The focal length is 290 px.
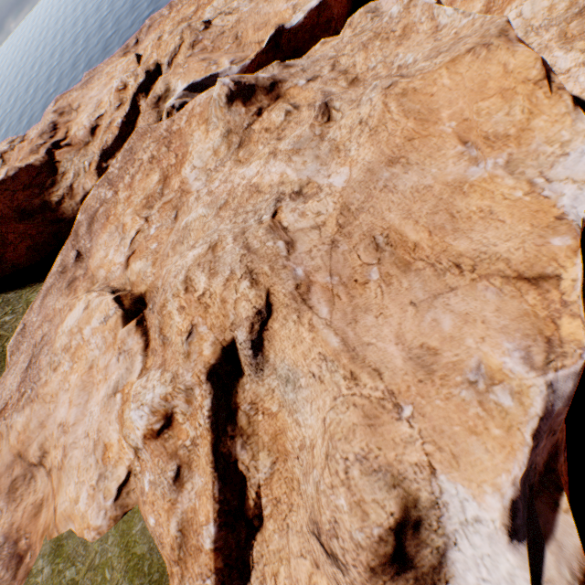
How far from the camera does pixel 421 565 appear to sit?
8531mm

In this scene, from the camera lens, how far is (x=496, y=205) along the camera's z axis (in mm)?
12094

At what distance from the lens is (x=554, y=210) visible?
11078 mm

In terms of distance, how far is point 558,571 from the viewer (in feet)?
24.0

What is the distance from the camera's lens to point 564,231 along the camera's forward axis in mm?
10352

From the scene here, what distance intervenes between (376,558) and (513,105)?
1813cm

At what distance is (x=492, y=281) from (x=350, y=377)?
259 inches

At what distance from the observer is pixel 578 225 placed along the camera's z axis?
10.4 m

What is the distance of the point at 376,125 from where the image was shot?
1551 cm

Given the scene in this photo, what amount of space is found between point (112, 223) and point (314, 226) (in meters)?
19.7

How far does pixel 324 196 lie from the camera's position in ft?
51.8

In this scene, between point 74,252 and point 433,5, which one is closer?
point 433,5

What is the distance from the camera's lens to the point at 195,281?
15.6 metres

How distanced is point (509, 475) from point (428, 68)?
18627 millimetres

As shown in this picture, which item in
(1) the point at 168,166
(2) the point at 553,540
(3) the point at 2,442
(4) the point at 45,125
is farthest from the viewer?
(4) the point at 45,125

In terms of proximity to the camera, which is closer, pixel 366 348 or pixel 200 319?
pixel 366 348

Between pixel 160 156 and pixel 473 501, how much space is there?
3071 cm

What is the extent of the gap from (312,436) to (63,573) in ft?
45.6

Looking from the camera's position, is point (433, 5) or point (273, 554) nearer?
point (273, 554)

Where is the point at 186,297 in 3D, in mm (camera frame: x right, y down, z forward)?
(-5606, 265, 15398)

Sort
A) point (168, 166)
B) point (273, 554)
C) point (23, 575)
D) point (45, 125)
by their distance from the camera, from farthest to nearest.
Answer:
1. point (45, 125)
2. point (168, 166)
3. point (23, 575)
4. point (273, 554)

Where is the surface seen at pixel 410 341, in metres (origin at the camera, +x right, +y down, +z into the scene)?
(4.42, 1.82, 10.91)

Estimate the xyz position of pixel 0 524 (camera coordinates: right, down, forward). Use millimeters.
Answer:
(-15523, 12316, 15547)
